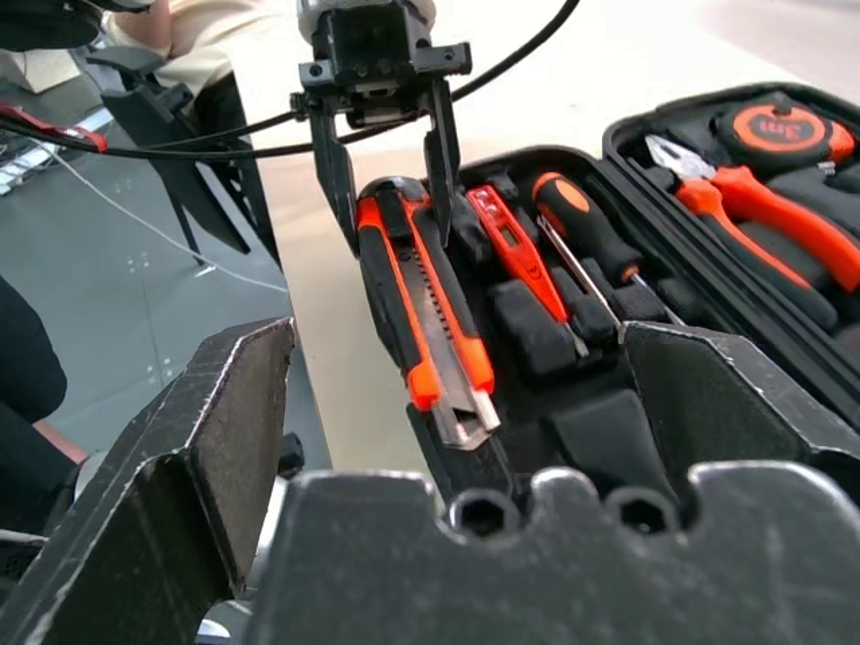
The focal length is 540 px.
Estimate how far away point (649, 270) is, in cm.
24.8
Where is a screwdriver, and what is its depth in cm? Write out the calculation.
Location: (569, 208)
Endpoints: (582, 252), (610, 226)
Span in pixels = √((610 − 582)² + (252 − 226)²) = 38 px
Actual span ≈ 1.9 cm
Distance from the camera = focal length × actual span / span in pixels = 540 × 1.9 / 38 = 27.0 cm
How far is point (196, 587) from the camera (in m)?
0.063
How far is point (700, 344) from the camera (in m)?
0.077
